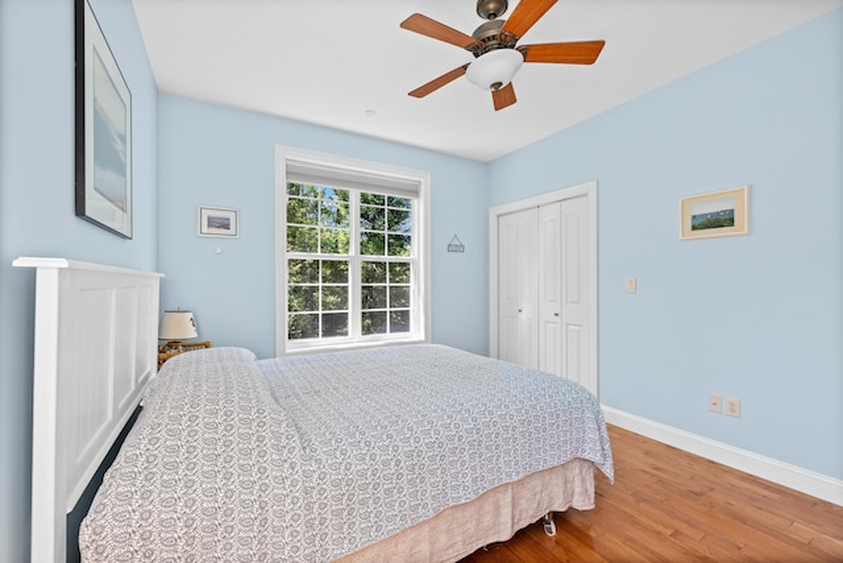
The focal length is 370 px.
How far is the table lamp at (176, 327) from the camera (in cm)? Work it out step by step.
Opposite edges: (177, 309), (177, 350)
True size ≈ 29.2 cm
Size in the image = 350 - 309 = 41 px
Distance from the camera = focal length · true size / size in the image = 370 · 29.2 / 41 = 263.5 cm
